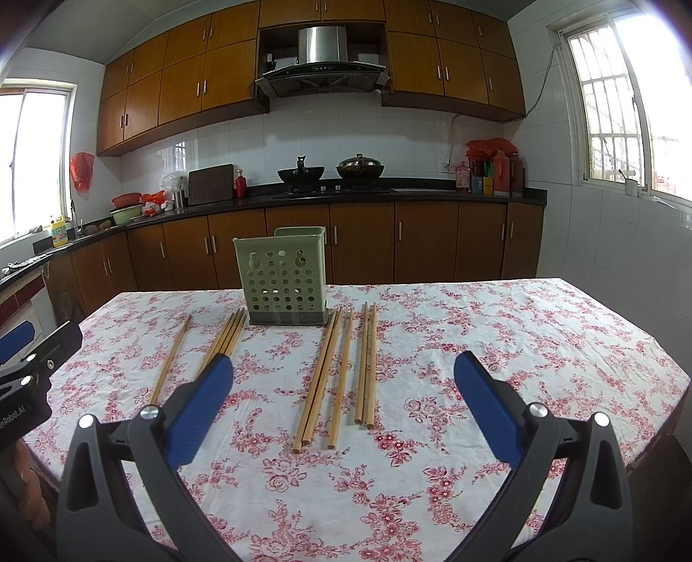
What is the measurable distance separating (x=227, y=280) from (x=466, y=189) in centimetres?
188.4

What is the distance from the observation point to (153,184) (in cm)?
183.0

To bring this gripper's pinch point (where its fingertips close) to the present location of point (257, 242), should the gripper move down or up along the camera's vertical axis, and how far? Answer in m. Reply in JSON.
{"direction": "up", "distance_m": 0.092}

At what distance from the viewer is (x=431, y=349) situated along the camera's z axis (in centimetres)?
33.4

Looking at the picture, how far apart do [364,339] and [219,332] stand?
22.9cm

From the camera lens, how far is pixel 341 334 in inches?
15.01

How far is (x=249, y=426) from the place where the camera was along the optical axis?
0.718 ft

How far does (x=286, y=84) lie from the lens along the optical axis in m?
1.422

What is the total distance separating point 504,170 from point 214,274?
6.987 ft

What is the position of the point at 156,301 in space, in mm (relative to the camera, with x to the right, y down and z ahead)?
(-422, 43, 486)

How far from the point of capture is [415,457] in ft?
0.606

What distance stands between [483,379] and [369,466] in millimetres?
154

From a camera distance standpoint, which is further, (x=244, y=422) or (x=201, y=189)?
(x=201, y=189)

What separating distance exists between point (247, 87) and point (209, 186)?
843mm

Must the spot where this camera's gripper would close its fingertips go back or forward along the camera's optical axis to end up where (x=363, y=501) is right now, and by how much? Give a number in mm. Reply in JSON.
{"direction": "forward", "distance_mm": 20}

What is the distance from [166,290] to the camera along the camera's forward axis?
158.9cm

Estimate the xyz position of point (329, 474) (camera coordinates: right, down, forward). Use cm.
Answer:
(-1.2, 15.6, 17.5)

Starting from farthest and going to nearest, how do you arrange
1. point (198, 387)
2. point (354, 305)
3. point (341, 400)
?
point (354, 305)
point (341, 400)
point (198, 387)

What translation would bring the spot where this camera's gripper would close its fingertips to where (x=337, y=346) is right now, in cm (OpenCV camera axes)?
(-1.2, 5.0, 22.1)

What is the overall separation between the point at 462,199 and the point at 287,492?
5.410 ft

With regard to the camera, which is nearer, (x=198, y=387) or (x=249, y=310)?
(x=198, y=387)

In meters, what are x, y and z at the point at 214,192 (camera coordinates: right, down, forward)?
(-1.028, -0.706, 1.837)

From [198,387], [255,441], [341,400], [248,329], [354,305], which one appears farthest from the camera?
[354,305]

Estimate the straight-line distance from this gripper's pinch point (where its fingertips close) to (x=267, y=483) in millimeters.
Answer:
145

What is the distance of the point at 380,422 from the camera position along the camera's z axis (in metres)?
0.227

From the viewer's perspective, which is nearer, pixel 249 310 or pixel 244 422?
pixel 244 422

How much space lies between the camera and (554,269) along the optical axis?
4.714 ft
